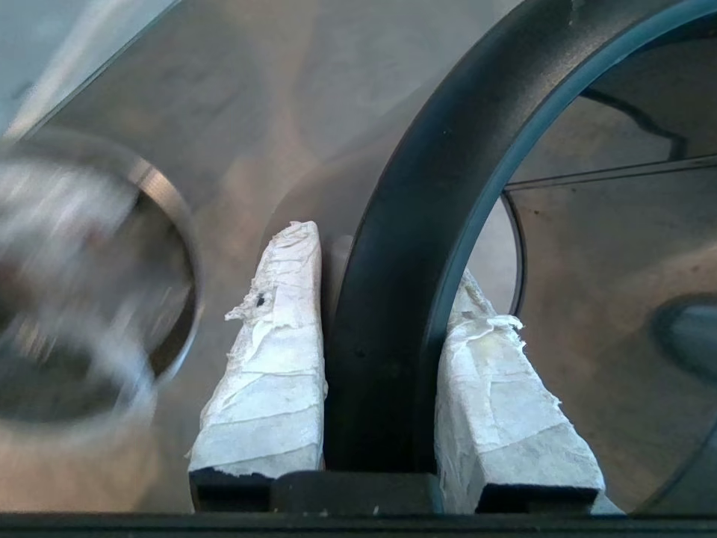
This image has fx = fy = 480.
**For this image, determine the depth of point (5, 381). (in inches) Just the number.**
11.8

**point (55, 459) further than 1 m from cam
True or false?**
False

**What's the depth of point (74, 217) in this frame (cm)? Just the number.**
31.2

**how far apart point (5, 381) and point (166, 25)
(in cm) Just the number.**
50.6

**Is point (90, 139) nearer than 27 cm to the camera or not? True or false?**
False

